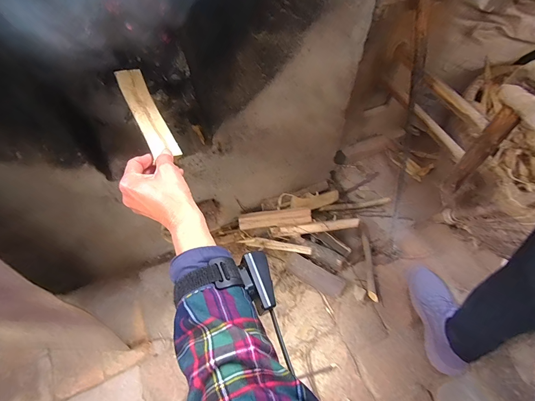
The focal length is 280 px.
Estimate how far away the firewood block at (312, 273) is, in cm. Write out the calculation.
Edge pixels: (286, 260), (343, 292)
True size ~ 17.5 cm
Apparent size = sqrt((343 - 286)**2 + (292 - 260)**2) = 65 px
Distance = focal length * true size / apparent size = 280 * 17.5 / 65 = 75.4 cm
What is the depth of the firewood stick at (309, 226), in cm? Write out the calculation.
Edge pixels: (271, 233), (359, 221)
True size ~ 24.3 cm
Apparent size = sqrt((359 - 271)**2 + (233 - 221)**2) = 89 px
Distance = focal length * true size / apparent size = 280 * 24.3 / 89 = 76.4 cm
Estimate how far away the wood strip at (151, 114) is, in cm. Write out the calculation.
Edge pixels: (130, 69), (174, 156)
True size ~ 14.5 cm
Apparent size = sqrt((174 - 130)**2 + (156 - 69)**2) = 97 px
Distance = focal length * true size / apparent size = 280 * 14.5 / 97 = 41.9 cm
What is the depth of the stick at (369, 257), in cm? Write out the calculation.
Edge pixels: (362, 222), (373, 301)
True size ~ 22.6 cm
Apparent size = sqrt((373 - 362)**2 + (301 - 222)**2) = 80 px
Distance = focal length * true size / apparent size = 280 * 22.6 / 80 = 79.1 cm
